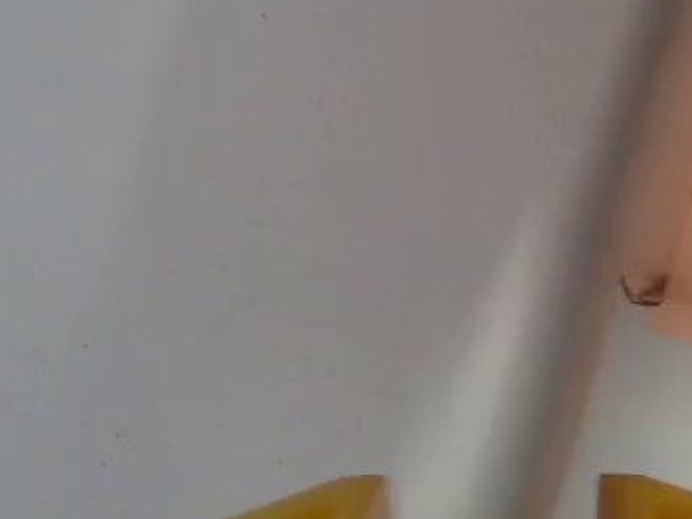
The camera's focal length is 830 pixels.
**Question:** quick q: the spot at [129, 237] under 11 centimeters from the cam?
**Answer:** No

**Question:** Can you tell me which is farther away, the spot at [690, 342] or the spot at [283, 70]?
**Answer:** I'd go with the spot at [283, 70].

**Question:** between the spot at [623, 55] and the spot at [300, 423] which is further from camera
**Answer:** The spot at [300, 423] lies farther out.

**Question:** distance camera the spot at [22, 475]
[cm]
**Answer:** The depth is 26.2 centimeters.

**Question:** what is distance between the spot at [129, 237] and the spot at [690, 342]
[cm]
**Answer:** Somewhere around 15.4 centimeters.

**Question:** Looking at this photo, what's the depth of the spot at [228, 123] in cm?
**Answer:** Around 22.8 centimeters.

